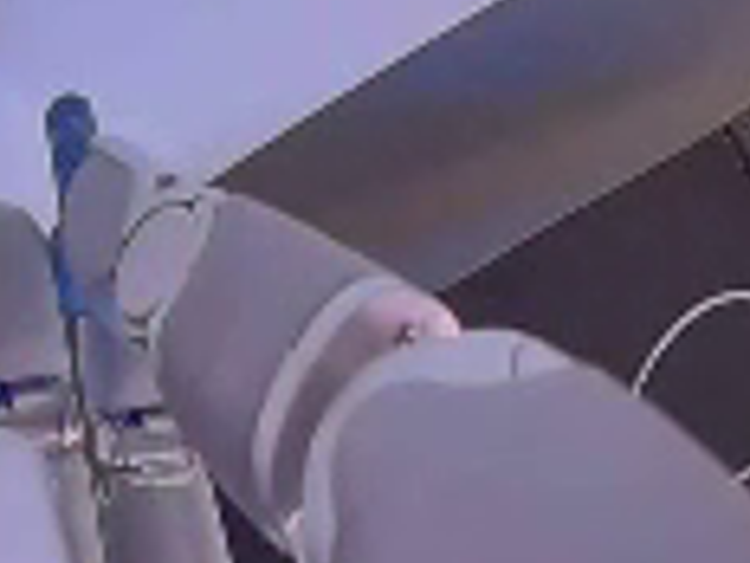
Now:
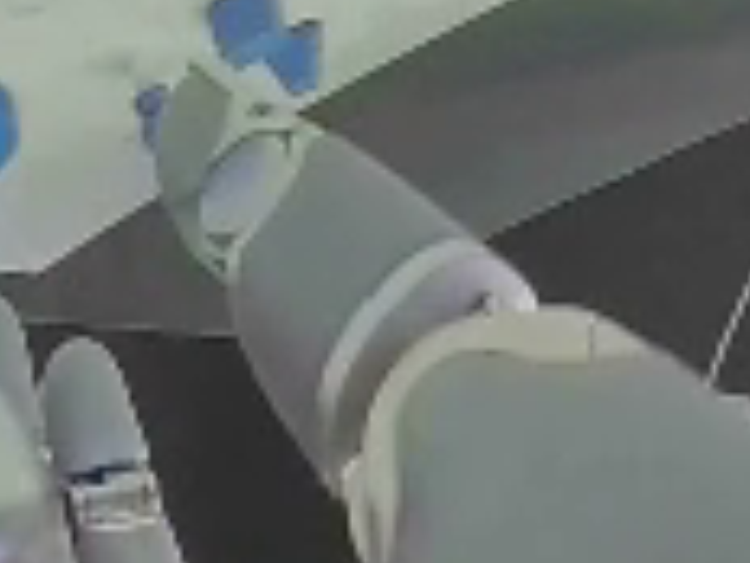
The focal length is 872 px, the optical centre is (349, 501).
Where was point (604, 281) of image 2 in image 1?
hidden
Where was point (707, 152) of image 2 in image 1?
[553, 238]
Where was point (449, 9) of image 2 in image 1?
[200, 158]
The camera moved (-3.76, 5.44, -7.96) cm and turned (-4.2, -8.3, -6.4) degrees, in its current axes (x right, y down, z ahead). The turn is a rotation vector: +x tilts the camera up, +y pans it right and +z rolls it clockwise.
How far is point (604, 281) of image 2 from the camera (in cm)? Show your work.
Same point in image 1: hidden, so can't triangulate
Depth ≈ 74.7 cm
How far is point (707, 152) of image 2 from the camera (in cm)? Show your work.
Same point in image 1: (553, 238)
Lens distortion: too large to triangulate
Depth ≈ 68.9 cm
